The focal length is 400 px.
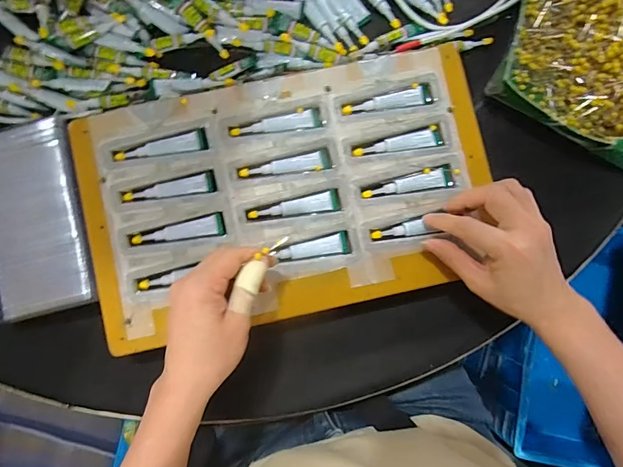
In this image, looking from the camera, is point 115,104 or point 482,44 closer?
point 115,104

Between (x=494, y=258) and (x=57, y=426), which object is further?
(x=57, y=426)

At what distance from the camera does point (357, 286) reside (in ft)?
1.236

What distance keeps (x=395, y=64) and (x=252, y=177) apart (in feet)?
0.592

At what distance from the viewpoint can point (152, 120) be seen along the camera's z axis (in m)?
0.372

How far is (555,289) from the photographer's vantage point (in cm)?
33.1

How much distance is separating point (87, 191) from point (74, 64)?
142 mm

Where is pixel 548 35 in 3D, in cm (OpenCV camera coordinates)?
(25.4, -21.4, 45.2)

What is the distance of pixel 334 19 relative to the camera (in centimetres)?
42.9

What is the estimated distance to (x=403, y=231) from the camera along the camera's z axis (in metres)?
0.388

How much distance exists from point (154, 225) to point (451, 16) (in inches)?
15.40

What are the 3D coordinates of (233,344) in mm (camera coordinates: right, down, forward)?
(-57, 81, 287)

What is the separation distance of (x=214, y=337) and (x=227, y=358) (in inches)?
0.81

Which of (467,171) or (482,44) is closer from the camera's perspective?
(467,171)

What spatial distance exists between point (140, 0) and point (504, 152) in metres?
0.423

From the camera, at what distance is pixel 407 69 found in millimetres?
402

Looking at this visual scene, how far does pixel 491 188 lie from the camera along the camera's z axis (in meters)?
0.339

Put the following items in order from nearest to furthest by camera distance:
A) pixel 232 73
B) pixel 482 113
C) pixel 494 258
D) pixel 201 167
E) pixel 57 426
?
pixel 494 258
pixel 201 167
pixel 232 73
pixel 482 113
pixel 57 426

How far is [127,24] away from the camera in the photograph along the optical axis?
40.5cm

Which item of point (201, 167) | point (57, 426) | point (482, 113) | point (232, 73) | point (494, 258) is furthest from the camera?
point (57, 426)

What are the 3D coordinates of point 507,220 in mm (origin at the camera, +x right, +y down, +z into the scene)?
(154, -10, 330)

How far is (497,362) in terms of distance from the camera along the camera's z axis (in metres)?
0.709

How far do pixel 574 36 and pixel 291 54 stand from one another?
0.299 meters
